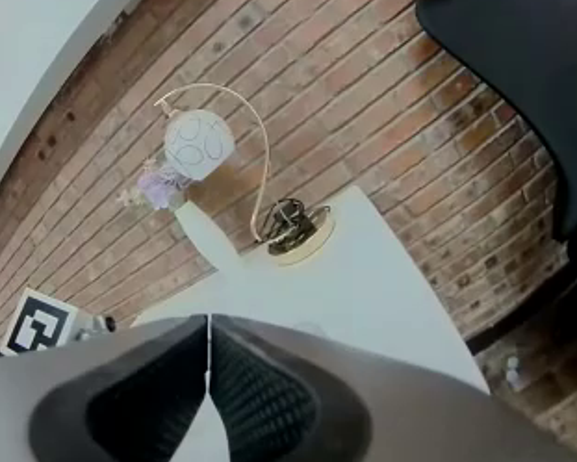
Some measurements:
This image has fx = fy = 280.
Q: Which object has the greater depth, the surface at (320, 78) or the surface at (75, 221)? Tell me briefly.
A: The surface at (75, 221) is the more distant one.
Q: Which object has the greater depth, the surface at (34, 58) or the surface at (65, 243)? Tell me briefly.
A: The surface at (65, 243) is the more distant one.
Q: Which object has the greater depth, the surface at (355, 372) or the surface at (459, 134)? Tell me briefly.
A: The surface at (459, 134) is the more distant one.
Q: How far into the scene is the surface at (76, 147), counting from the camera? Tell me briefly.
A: 25.2 inches or so.
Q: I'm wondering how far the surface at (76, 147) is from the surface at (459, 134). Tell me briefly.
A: approx 40.5 inches
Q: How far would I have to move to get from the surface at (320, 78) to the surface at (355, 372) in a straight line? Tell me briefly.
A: Approximately 24.6 inches.
